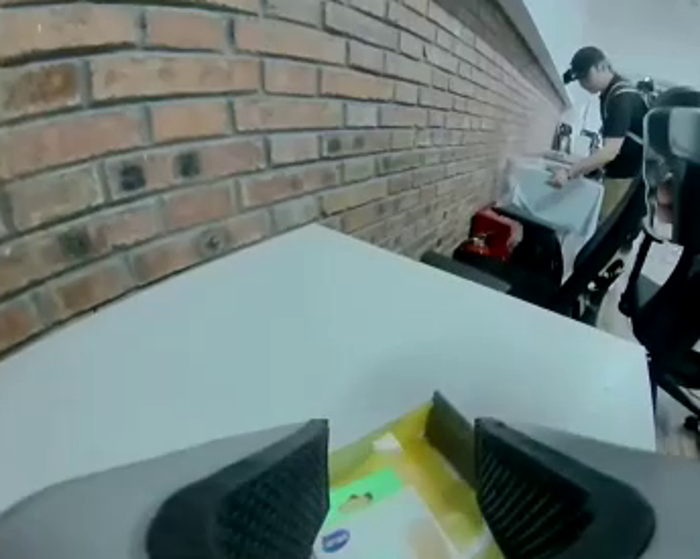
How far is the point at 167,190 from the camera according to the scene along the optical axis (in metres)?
0.386

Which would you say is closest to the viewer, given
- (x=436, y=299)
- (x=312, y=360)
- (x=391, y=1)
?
(x=312, y=360)

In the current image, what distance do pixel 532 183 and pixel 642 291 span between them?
912 millimetres

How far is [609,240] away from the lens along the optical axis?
20.08 inches

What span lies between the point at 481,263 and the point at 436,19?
94.8cm

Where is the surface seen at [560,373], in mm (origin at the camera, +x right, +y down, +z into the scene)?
(223, 104, 276)

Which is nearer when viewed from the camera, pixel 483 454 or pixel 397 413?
pixel 483 454

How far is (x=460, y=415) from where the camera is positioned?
0.189 m

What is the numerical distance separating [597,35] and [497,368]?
4847mm

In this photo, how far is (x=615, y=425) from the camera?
0.693 feet

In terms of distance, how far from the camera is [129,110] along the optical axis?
0.308 m

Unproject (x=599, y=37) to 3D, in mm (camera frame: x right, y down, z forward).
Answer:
(3038, -3125, 2467)

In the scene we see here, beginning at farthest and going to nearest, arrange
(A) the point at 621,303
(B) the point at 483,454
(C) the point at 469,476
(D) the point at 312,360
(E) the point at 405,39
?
(A) the point at 621,303 > (E) the point at 405,39 > (D) the point at 312,360 > (C) the point at 469,476 > (B) the point at 483,454

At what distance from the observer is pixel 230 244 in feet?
1.625

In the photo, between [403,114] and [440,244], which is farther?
[440,244]

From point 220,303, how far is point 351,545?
12.22 inches

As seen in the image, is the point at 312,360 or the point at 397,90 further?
the point at 397,90

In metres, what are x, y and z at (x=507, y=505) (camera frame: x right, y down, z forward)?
(0.041, 0.063, 0.066)

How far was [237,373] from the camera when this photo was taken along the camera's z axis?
29.4cm

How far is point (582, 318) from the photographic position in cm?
71.2

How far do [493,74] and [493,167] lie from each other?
0.511 metres

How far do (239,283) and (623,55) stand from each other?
494.6 centimetres

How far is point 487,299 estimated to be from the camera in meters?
0.397
